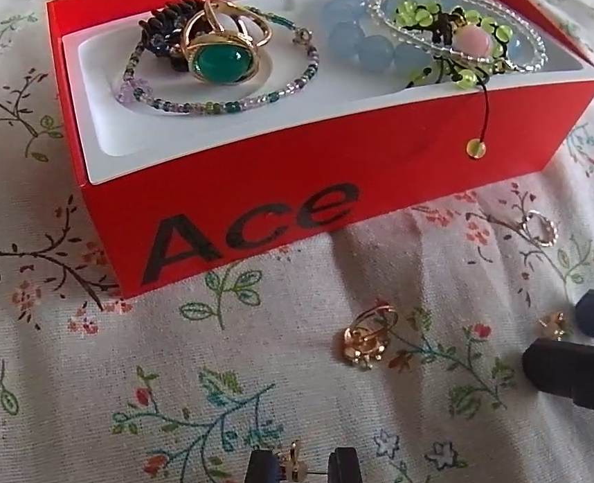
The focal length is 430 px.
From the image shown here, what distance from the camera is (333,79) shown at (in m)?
0.152

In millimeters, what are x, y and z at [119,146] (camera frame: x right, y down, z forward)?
(-45, -25, 124)

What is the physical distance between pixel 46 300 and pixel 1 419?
4.0 centimetres

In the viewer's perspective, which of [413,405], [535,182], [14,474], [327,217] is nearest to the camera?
[14,474]

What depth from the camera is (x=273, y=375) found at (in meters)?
0.144

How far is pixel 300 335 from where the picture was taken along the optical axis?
15.3 cm

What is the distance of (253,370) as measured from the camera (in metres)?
0.144

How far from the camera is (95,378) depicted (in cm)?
13.6

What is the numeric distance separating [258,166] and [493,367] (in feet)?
0.311

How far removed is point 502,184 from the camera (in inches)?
7.68

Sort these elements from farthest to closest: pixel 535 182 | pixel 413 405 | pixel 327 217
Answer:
1. pixel 535 182
2. pixel 327 217
3. pixel 413 405

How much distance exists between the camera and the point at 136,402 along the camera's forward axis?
134 mm

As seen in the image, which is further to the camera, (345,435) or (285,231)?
(285,231)

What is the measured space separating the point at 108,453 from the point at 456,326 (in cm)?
11.3

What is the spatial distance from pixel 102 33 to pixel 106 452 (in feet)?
0.444

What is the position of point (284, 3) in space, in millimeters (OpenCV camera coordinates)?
(-5, -89, 176)

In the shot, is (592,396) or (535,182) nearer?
(592,396)

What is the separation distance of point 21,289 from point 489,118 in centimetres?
15.8

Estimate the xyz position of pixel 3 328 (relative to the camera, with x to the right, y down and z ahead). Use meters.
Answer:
(-0.092, 0.024, 0.140)

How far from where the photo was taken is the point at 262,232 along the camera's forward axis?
0.157 m

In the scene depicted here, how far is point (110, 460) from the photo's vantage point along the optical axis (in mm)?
124

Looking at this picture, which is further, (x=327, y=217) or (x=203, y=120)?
(x=327, y=217)
